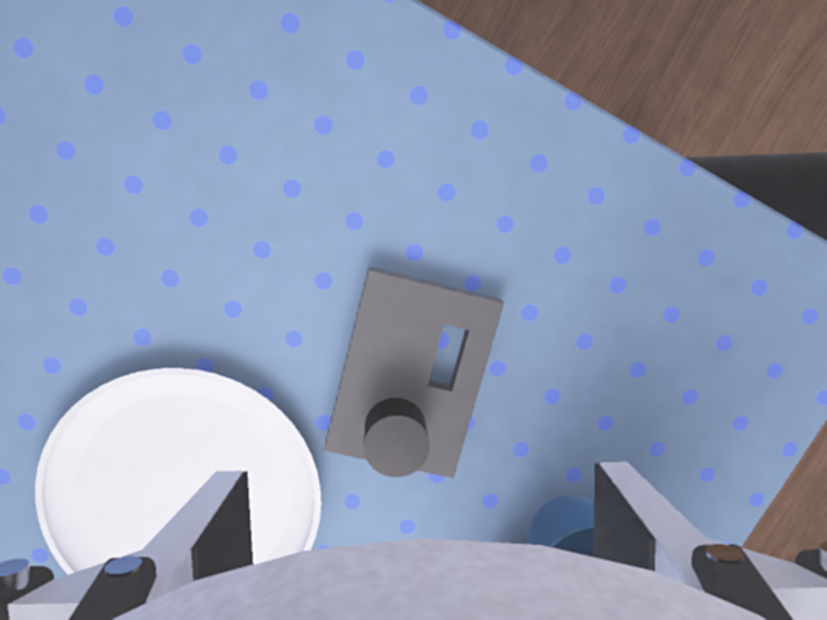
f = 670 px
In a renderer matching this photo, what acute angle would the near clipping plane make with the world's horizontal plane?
12°
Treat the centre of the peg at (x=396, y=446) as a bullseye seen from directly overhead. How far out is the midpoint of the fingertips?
6.1 centimetres
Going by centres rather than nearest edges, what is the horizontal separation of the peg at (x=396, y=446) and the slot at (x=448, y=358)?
4.4 centimetres
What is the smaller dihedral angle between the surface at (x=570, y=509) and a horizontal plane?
81°
